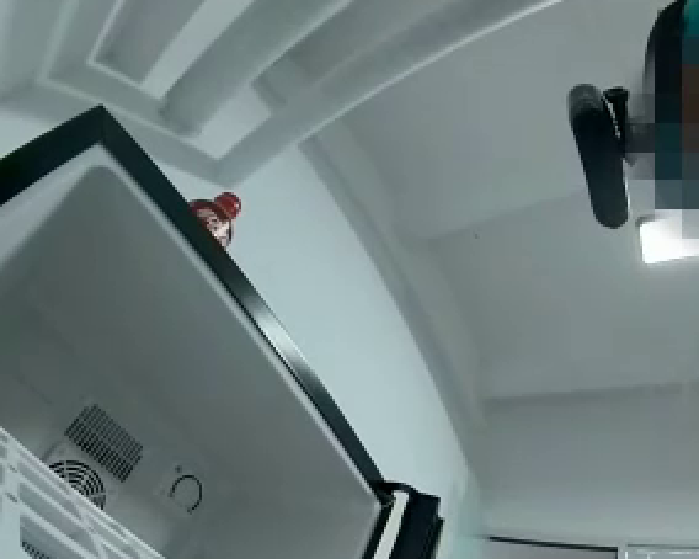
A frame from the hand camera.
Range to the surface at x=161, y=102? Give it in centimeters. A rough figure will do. It's 99 centimeters away.
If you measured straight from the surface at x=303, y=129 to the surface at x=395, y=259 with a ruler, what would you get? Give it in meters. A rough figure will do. Roughly 1.10 meters.
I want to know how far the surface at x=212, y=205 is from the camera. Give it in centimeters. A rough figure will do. Around 36 centimeters.
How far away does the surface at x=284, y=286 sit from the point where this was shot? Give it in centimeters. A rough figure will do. I'd estimate 114 centimeters.
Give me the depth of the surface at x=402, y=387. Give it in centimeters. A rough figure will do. 166 centimeters or so.
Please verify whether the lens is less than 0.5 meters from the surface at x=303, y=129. Nope.
